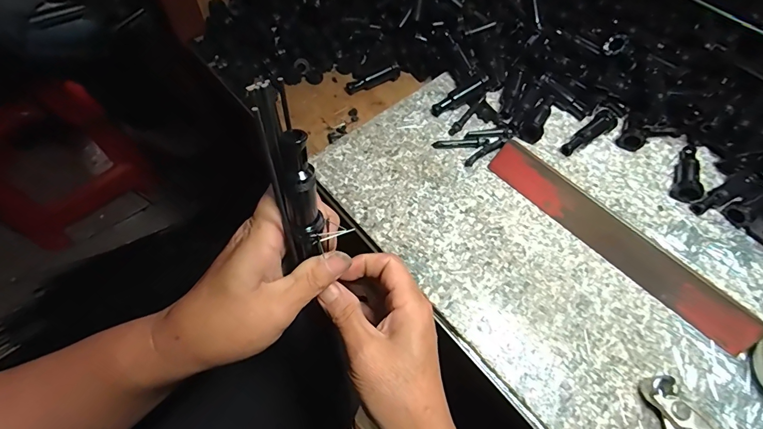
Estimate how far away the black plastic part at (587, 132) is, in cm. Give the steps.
Edge pixels: (563, 154), (615, 113)
Physical size ≈ 7.1 cm
Apparent size = √((615 - 563)² + (154 - 113)²) = 66 px
Focal length ≈ 410 px
Depth = focal length · physical size / apparent size = 410 · 7.1 / 66 = 44.1 cm
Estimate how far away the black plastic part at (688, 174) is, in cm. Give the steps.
Edge pixels: (694, 146), (682, 202)
Physical size ≈ 5.8 cm
Apparent size = √((694 - 682)² + (202 - 146)²) = 57 px
Depth = focal length · physical size / apparent size = 410 · 5.8 / 57 = 41.7 cm
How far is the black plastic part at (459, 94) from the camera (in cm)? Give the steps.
Edge pixels: (430, 109), (487, 84)
Physical size ≈ 6.8 cm
Apparent size = √((487 - 430)² + (109 - 84)²) = 62 px
Depth = focal length · physical size / apparent size = 410 · 6.8 / 62 = 45.0 cm
